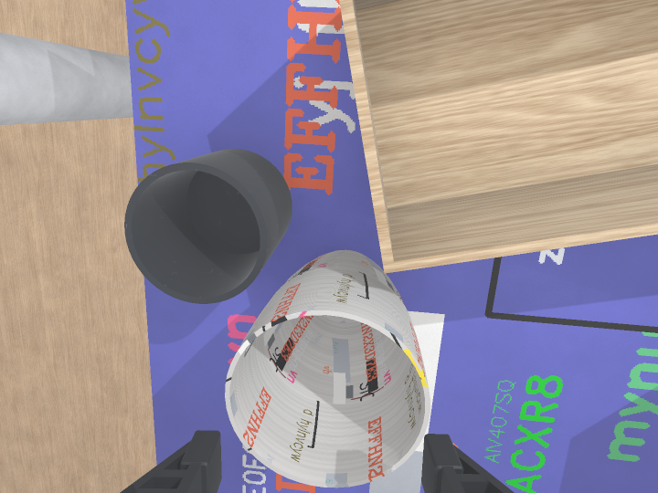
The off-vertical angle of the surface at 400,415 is 2 deg.
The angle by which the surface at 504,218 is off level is 90 deg.
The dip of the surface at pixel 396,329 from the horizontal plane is 90 deg.
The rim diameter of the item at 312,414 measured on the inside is 0.064 m.
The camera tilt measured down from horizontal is 72 deg.
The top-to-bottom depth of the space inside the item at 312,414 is 0.100 m.
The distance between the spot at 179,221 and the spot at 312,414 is 0.114 m.
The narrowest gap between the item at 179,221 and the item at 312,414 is 0.010 m.
